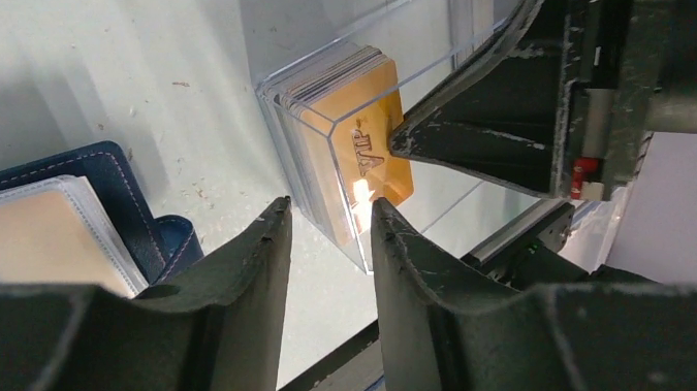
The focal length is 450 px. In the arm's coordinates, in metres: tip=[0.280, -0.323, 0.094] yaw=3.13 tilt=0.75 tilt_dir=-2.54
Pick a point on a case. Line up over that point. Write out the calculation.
Case: pixel (430, 28)
Spot straight below the gripper: (223, 129)
Gap right in the picture ≈ 0.136 m
Gap up in the picture ≈ 0.030 m
Picture right, in the arm's axes = (cos(yaw), sin(yaw)) = (cos(3.13), sin(3.13)) = (-1.000, 0.012)
Picture up, in the arm's axes = (-sin(yaw), cos(yaw)) = (-0.012, -1.000)
Move = gap right * picture right + gap up * picture up = 0.136 * (-1.000, 0.012) + 0.030 * (-0.012, -1.000) = (-0.136, -0.028) m
New position = tip + move = (0.280, -0.323) + (-0.136, -0.028) = (0.144, -0.351) m
Distance to move = sqrt((-0.136)^2 + (-0.028)^2) = 0.139 m
Lined up already (within 0.02 m)? 0.139 >= 0.02, so no
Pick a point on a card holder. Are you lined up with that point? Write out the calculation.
Card holder: pixel (159, 239)
Spot straight below the gripper: (223, 129)
Gap right in the picture ≈ -0.043 m
Gap up in the picture ≈ -0.030 m
Picture right, in the arm's axes = (cos(yaw), sin(yaw)) = (cos(3.13), sin(3.13)) = (-1.000, 0.012)
Picture up, in the arm's axes = (-sin(yaw), cos(yaw)) = (-0.012, -1.000)
Move = gap right * picture right + gap up * picture up = -0.043 * (-1.000, 0.012) + (-0.030) * (-0.012, -1.000) = (0.043, 0.029) m
New position = tip + move = (0.280, -0.323) + (0.043, 0.029) = (0.323, -0.294) m
Distance to move = sqrt(0.043^2 + 0.029^2) = 0.052 m
Lined up (within 0.02 m)? 0.052 >= 0.02, so no
